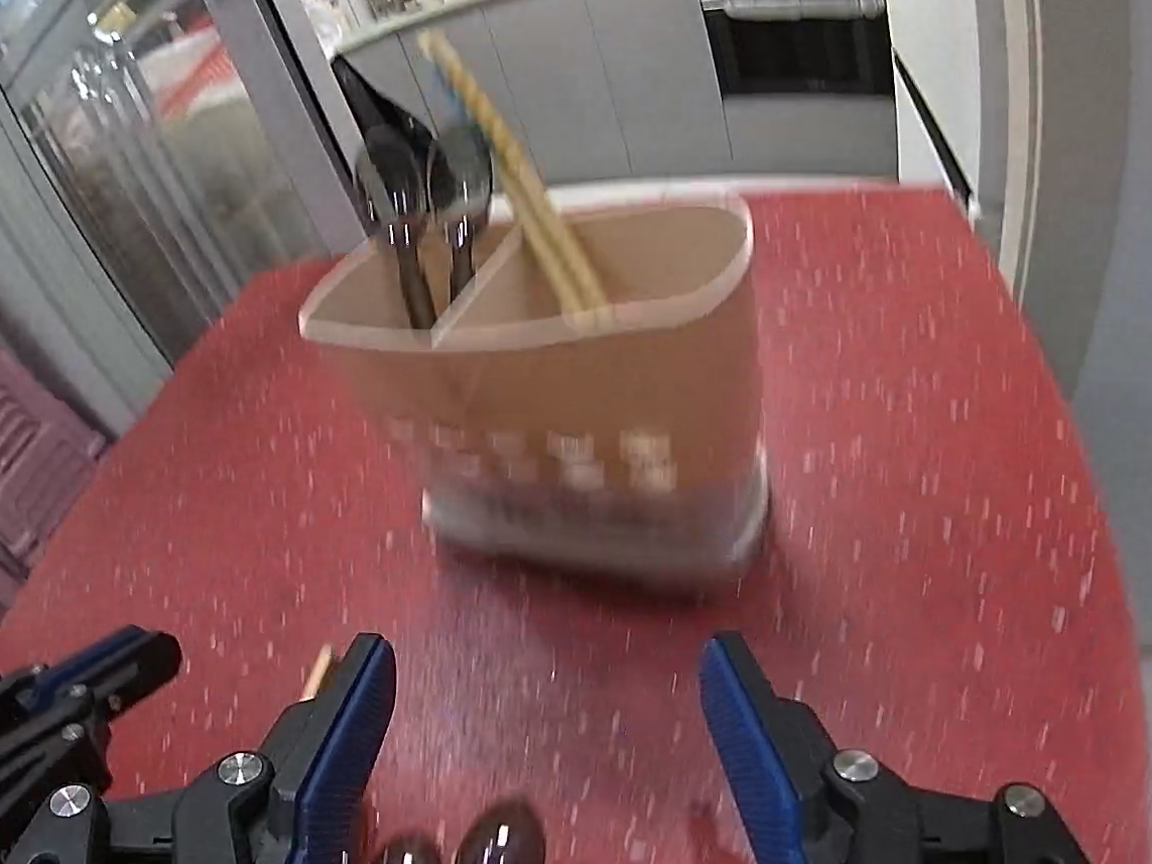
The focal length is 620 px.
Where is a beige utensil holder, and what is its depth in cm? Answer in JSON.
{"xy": [609, 445], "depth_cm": 19.2}
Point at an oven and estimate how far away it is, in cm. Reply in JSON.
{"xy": [804, 21], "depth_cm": 124.8}
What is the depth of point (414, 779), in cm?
22.3
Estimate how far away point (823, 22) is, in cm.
122.6
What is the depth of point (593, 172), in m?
1.928
